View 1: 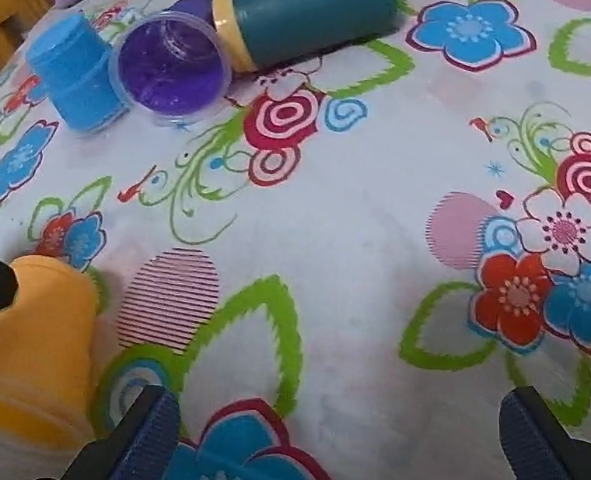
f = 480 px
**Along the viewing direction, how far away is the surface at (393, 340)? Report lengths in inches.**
approx. 6.9 in

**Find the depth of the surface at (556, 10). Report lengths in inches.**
approx. 10.1 in

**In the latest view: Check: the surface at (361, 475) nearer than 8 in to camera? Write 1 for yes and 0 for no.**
1

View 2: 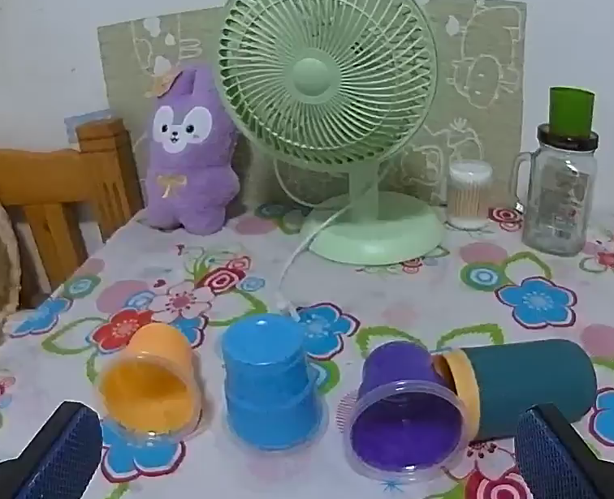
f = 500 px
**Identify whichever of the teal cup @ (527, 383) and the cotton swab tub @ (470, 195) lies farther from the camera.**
the cotton swab tub

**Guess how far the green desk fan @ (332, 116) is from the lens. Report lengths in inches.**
approx. 17.4 in

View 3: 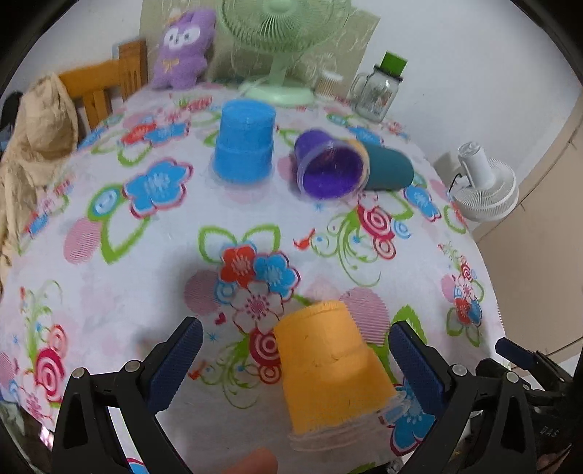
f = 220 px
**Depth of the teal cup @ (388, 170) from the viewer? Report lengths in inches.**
approx. 9.8 in

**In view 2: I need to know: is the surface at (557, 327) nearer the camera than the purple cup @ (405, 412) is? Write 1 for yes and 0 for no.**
0

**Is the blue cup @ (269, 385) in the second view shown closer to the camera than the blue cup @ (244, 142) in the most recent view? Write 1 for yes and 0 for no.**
0

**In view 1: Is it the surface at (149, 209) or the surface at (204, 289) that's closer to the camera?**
the surface at (204, 289)

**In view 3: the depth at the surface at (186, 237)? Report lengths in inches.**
approx. 7.3 in

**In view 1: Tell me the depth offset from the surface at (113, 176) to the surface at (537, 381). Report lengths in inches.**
approx. -5.8 in

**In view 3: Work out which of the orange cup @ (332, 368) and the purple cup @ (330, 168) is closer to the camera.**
the orange cup

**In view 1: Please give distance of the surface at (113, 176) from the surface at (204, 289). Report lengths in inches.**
approx. 4.9 in

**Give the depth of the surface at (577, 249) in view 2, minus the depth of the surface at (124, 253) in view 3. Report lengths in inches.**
14.2 in

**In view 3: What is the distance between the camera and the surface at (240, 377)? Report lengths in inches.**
approx. 5.5 in

